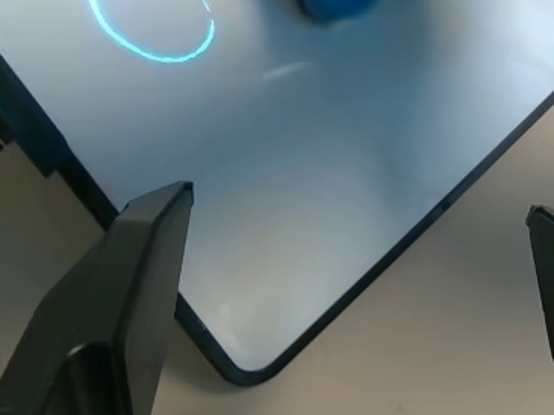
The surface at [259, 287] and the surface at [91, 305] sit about 6.6 cm from each other.
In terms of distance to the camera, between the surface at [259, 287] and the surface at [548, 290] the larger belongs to the surface at [259, 287].
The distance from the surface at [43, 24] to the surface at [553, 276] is 10.0 cm.
